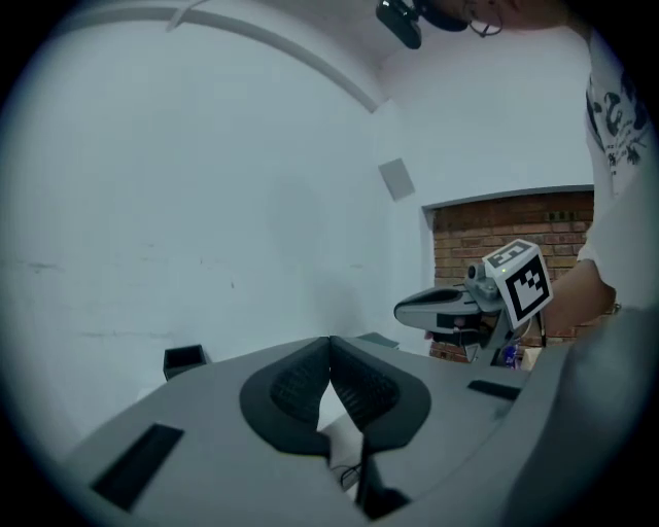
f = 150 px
- 3D distance between the spot at (240, 220) and the spot at (423, 248): 909 mm
- the spot at (434, 240) depth from viewpoint: 913 mm
- sensor-to-spot at (423, 248) distance: 829 mm
- closer to viewer the spot at (377, 323) vs the spot at (240, 220): The spot at (240, 220)
